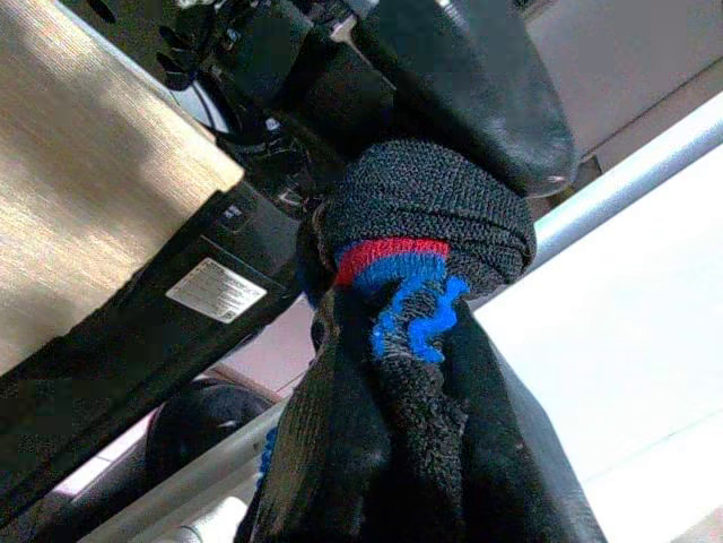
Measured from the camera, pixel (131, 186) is 274 mm away.
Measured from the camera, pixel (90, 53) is 234 mm away.
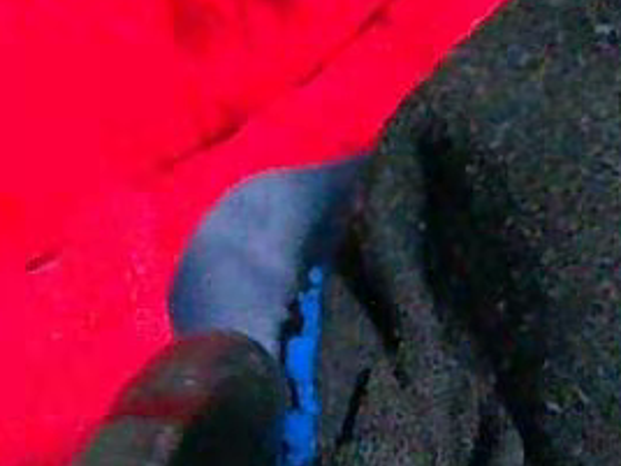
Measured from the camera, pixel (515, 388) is 91 mm away.
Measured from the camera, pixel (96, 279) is 133 mm away.
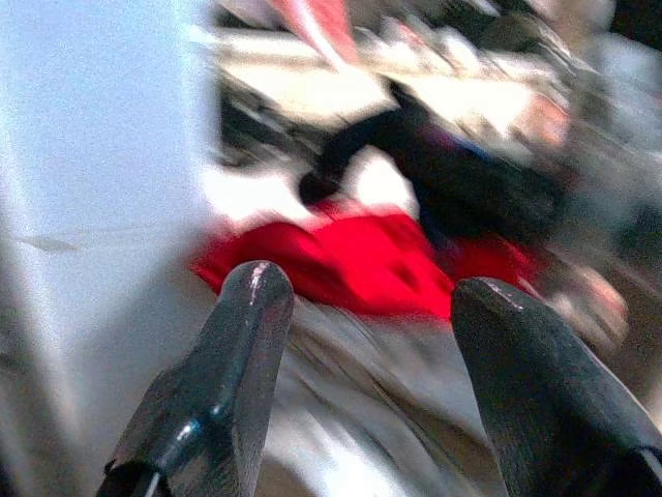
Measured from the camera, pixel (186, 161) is 318 mm away.
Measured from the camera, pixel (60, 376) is 336 mm away.
